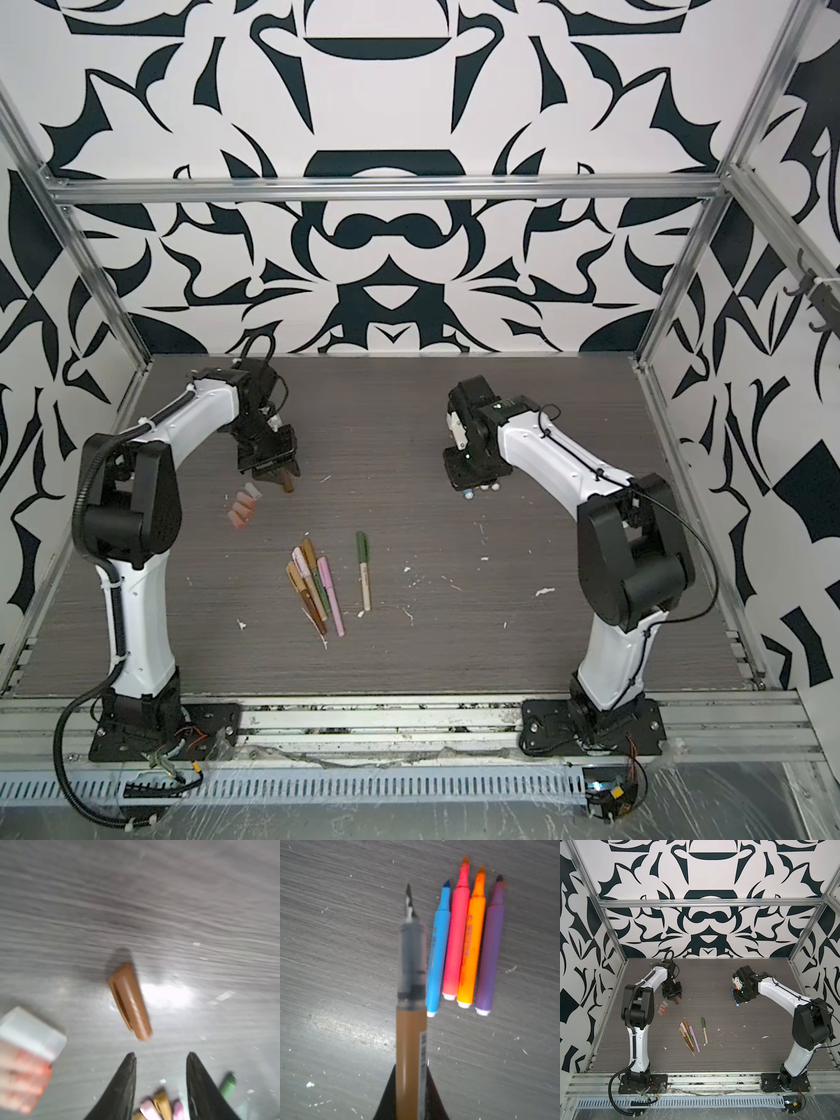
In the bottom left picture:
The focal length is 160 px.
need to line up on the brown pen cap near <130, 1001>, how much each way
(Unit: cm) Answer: Left by 2 centimeters, up by 3 centimeters.
